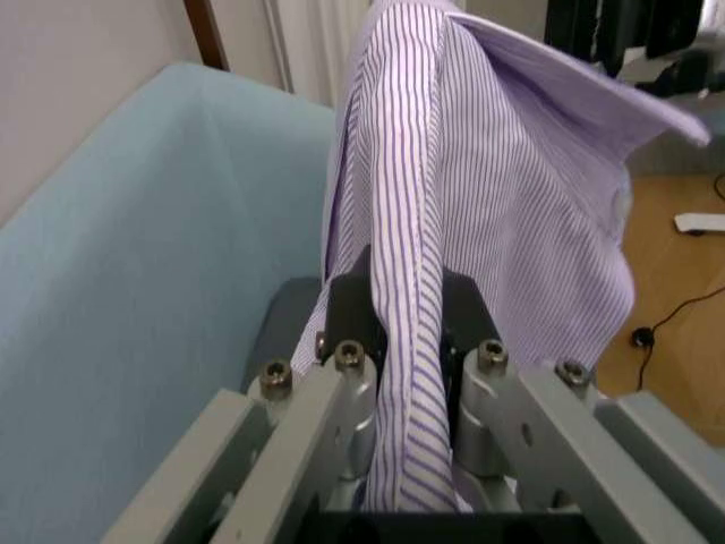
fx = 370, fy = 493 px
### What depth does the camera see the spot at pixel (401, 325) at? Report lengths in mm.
Its depth is about 102 mm.

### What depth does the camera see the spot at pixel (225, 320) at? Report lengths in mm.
Its depth is about 687 mm.

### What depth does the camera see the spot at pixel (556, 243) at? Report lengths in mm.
Its depth is about 183 mm.

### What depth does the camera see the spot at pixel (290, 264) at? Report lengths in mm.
Its depth is about 790 mm.

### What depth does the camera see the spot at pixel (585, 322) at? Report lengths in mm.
Its depth is about 188 mm.

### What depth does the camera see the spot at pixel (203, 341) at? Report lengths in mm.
Its depth is about 618 mm.

